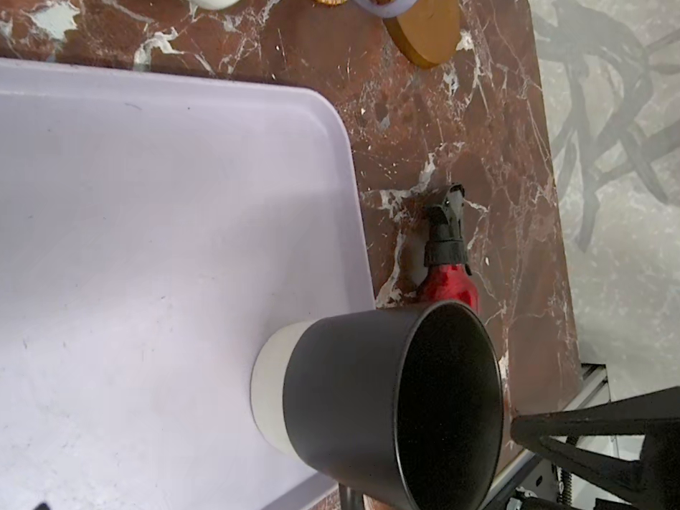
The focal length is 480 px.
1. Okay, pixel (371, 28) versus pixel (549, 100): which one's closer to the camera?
pixel (371, 28)
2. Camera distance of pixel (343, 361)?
21.0 cm
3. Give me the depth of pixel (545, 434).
25.7 cm
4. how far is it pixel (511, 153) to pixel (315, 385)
40.1 cm
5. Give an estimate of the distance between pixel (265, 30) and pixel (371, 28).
11.2 cm
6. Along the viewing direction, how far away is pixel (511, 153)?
53.7 cm
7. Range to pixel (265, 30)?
29.4 cm
